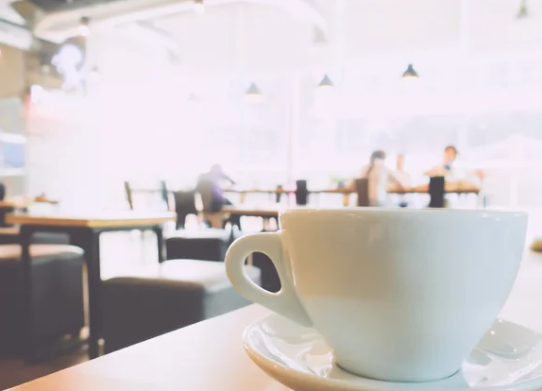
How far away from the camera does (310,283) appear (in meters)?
0.35

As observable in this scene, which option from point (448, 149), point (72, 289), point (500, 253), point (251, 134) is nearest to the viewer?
point (500, 253)

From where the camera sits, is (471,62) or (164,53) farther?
(164,53)

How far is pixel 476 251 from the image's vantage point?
31 centimetres

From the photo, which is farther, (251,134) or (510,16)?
(251,134)

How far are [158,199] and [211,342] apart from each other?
945 cm

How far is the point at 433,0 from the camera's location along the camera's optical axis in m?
7.71

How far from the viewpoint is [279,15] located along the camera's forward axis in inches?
351

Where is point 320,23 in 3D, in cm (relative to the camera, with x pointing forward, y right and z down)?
(832, 84, -293)

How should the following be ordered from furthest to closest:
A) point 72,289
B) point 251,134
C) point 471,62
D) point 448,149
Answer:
point 251,134, point 471,62, point 448,149, point 72,289

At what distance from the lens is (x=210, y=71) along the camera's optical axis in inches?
379

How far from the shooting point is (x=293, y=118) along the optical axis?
9.04 m

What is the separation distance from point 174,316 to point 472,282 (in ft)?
5.85

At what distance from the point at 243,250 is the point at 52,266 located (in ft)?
8.74

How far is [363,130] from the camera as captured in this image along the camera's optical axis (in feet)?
28.1

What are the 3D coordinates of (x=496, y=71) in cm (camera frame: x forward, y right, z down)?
(758, 350, -193)

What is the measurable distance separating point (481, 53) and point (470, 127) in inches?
45.6

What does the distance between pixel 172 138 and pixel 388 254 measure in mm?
10205

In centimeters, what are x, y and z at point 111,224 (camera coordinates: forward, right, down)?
(229, -74, 13)

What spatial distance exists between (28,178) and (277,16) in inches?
205

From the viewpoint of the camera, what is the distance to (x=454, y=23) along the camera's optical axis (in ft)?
25.1

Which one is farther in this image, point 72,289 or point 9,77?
point 9,77

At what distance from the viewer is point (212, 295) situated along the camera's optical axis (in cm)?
194
